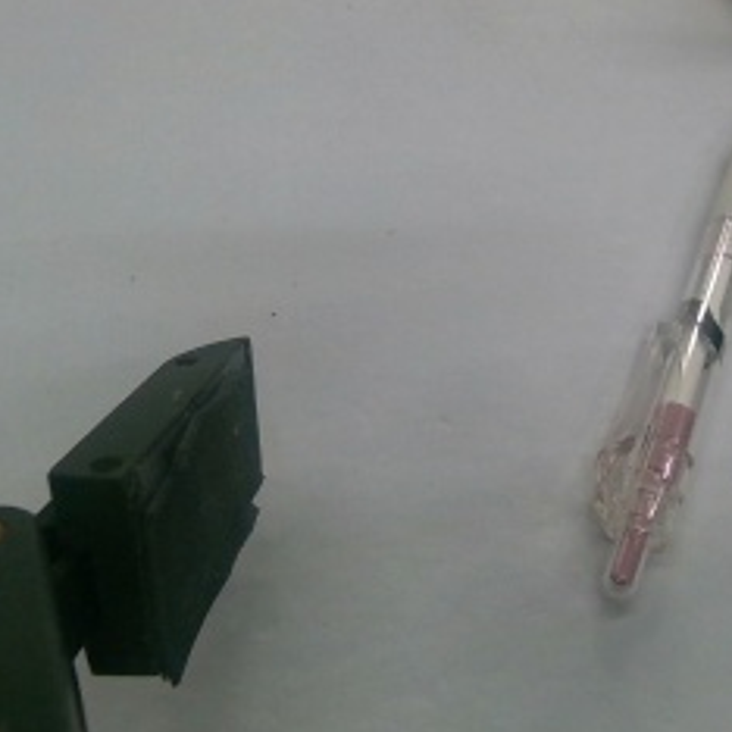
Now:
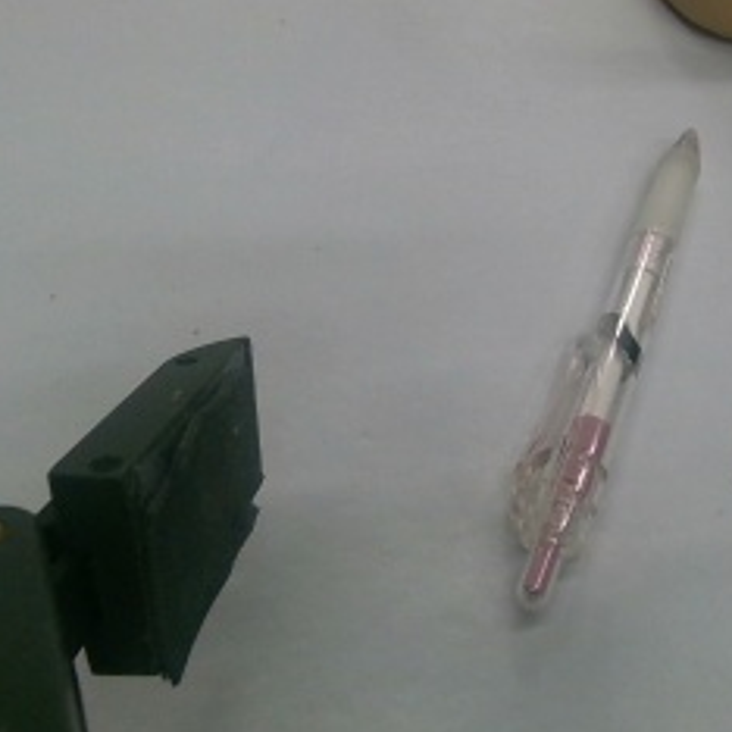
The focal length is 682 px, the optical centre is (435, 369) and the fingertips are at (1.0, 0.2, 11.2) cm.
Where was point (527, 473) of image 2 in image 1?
[609, 461]
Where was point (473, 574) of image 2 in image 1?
[558, 561]
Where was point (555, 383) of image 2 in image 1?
[634, 370]
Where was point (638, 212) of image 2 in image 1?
[715, 197]
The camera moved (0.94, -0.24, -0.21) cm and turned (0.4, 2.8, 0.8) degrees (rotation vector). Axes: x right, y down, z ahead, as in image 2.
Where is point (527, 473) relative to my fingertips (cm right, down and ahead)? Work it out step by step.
Match in image 1: (609, 461)
Lens distortion: small
With the camera's turn undone = (609, 461) rotated by (-0.4, -2.8, -0.8) degrees = (575, 463)
Disparity in x = 575 − 527 = 48 px
Pixels from centre = 575 − 435 = 140 px
Depth = (focal length × move right − pixels from centre × move ahead) / disparity = (682 × 0.94 − 140 × (-0.21)) / 48 = (641.08 − (-29.4)) / 48 = 670.48 / 48 = 14.0 cm
Right of the camera = (x − centre x) × depth / focal length = (527 − 435) × 14.0 / 682 = 1.9 cm
Down from the camera = (y − centre y) × depth / focal length = (473 − 369) × 14.0 / 682 = 2.1 cm
From the fingertips = (right, down, depth) − fingertips = (1.9, 2.1, 14.0) − (1.0, 0.2, 11.2) = (0.9, 1.9, 2.8) cm
Would closing now pinch that exact spot? no
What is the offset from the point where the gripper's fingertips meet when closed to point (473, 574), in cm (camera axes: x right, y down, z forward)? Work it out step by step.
Match in image 1: (558, 561)
Lens distortion: small
With the camera's turn undone = (558, 561) rotated by (-0.4, -2.8, -0.8) degrees = (527, 563)
Disparity in x = 527 − 473 = 54 px
Pixels from centre = 527 − 435 = 92 px
Depth = (focal length × move right − pixels from centre × move ahead) / disparity = (682 × 0.94 − 92 × (-0.21)) / 54 = (641.08 − (-19.32)) / 54 = 660.4 / 54 = 12.2 cm
Right of the camera = (x − centre x) × depth / focal length = (473 − 435) × 12.2 / 682 = 0.7 cm
Down from the camera = (y − centre y) × depth / focal length = (574 − 369) × 12.2 / 682 = 3.7 cm
From the fingertips = (right, down, depth) − fingertips = (0.7, 3.7, 12.2) − (1.0, 0.2, 11.2) = (-0.3, 3.5, 1.0) cm
Would closing now pinch that exact spot? no
